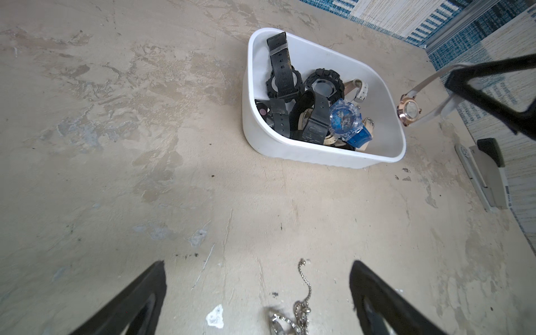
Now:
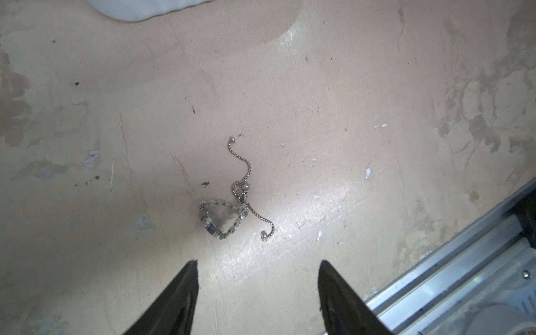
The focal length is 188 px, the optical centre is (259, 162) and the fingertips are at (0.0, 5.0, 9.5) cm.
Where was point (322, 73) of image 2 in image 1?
[364, 233]
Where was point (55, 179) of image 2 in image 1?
[163, 243]
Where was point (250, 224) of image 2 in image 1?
out of view
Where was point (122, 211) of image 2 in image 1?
[203, 296]
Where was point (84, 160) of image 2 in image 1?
[192, 236]
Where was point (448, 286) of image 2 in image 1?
out of view
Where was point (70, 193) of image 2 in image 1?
[168, 261]
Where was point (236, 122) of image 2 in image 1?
[307, 248]
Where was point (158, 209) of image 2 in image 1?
[233, 305]
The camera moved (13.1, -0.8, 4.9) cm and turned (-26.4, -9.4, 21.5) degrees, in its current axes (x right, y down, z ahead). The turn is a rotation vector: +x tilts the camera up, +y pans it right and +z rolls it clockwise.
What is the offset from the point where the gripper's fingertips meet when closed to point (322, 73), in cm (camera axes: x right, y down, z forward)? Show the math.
Match in image 1: (364, 233)
Lens distortion: small
With the camera's turn undone = (364, 233) rotated by (26.4, 9.4, -21.5) degrees = (411, 94)
Parallax in x = 411 - 322 = 89 px
Pixels from centre = 411 - 259 = 152 px
Depth = (focal length · move right - pixels from centre · move ahead) / parallax = (188 · 13.1 - 152 · 4.9) / 89 = (2462.8 - 744.8) / 89 = 1718 / 89 = 19.3 cm
Right of the camera ≈ 6.5 cm
Down from the camera ≈ -8.6 cm
Offset = (right, down, depth) - fingertips = (6.5, -8.6, 19.3) - (0.0, 5.0, 9.5) = (6.5, -13.6, 9.8) cm
Would the fingertips close on that exact spot? no
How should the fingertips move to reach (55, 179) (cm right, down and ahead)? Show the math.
Match in image 1: (163, 243)
Lens distortion: small
With the camera's turn undone = (163, 243) rotated by (26.4, 9.4, -21.5) degrees = (222, 171)
Parallax in x = 222 - 55 = 167 px
Pixels from centre = 222 - 259 = -37 px
Depth = (focal length · move right - pixels from centre · move ahead) / parallax = (188 · 13.1 - (-37) · 4.9) / 167 = (2462.8 - (-181.3)) / 167 = 2644.1 / 167 = 15.8 cm
Right of the camera = (x - centre x) · depth / focal length = (55 - 259) · 15.8 / 188 = -17.1 cm
Down from the camera = (y - centre y) · depth / focal length = (179 - 162) · 15.8 / 188 = 1.4 cm
Offset = (right, down, depth) - fingertips = (-17.1, 1.4, 15.8) - (0.0, 5.0, 9.5) = (-17.1, -3.6, 6.3) cm
Would the fingertips close on that exact spot? no
